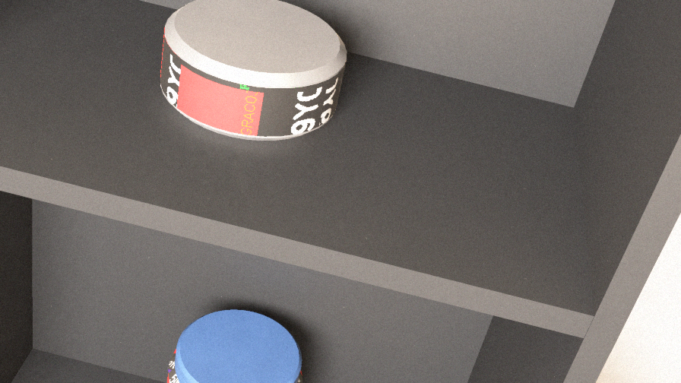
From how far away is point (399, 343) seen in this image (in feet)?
2.04

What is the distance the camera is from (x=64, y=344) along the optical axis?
675 mm

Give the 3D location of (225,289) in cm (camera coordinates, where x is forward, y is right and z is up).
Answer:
(62.0, -7.7, -6.5)

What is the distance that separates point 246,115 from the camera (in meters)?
0.41

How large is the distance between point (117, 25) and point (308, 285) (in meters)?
0.21

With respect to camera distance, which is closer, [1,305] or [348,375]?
[1,305]

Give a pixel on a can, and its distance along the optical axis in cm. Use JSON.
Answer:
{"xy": [251, 68], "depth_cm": 40.2}

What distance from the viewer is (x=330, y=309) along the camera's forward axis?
0.61 m

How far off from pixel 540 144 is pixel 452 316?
0.566ft

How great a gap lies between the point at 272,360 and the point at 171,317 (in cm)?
10.4

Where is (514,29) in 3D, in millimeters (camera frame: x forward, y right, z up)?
(487, 91, 85)

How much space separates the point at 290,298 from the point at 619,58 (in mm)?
278

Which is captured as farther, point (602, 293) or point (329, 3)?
point (329, 3)

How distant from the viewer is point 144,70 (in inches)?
17.84

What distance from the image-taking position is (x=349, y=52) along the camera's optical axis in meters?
0.51

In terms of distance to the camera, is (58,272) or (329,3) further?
(58,272)

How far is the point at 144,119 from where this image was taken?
0.42 metres

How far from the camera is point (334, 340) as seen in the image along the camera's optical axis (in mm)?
630
